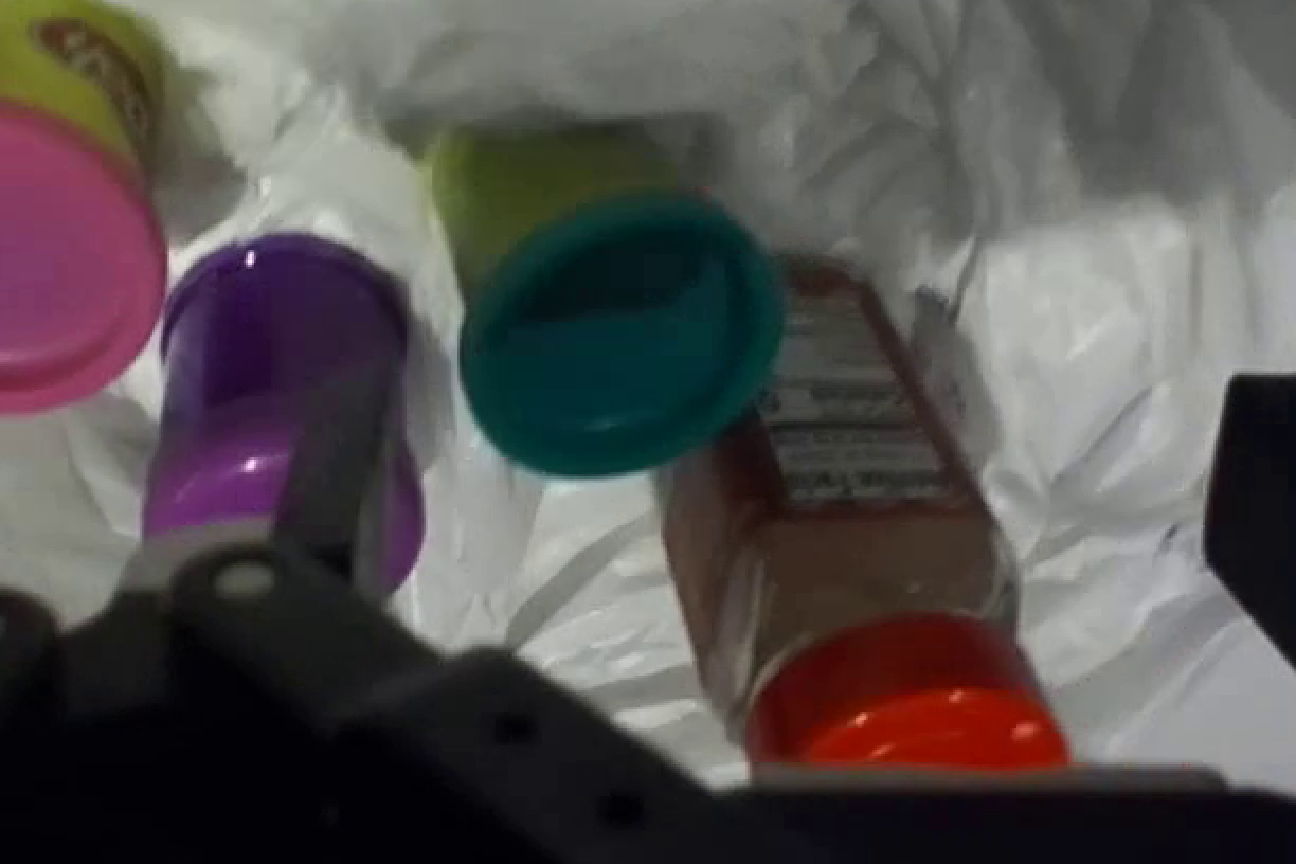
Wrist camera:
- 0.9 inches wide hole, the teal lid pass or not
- No.
